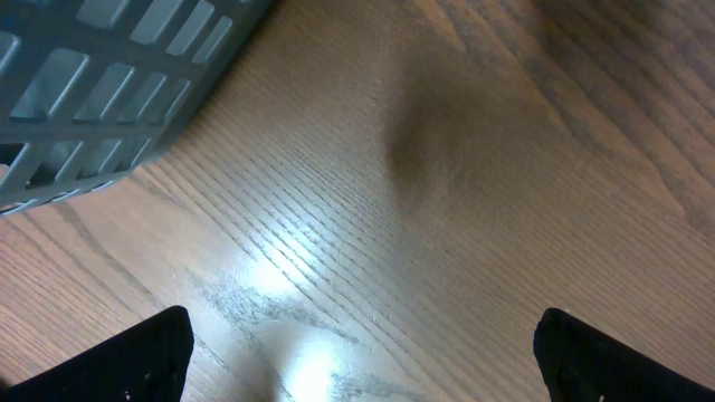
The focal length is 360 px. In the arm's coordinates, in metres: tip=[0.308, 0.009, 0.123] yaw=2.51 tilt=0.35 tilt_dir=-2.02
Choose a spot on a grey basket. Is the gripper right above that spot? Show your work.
Grey basket: pixel (113, 63)
Spot straight below the gripper: (374, 232)
Gap right in the image ≈ -0.087 m
Gap up in the image ≈ 0.077 m
Image right, in the arm's axes = (cos(yaw), sin(yaw)) = (cos(2.51), sin(2.51)) = (-0.807, 0.590)
Image up, in the arm's axes = (-sin(yaw), cos(yaw)) = (-0.590, -0.807)
Move = gap right · image right + gap up · image up = -0.087 · (-0.807, 0.590) + 0.077 · (-0.590, -0.807) = (0.025, -0.113) m
New position = tip + move = (0.308, 0.009) + (0.025, -0.113) = (0.333, -0.104) m
Distance to move = √(0.025² + (-0.113)²) = 0.116 m
Lined up (within 0.02 m)? 0.116 ≥ 0.02, so no
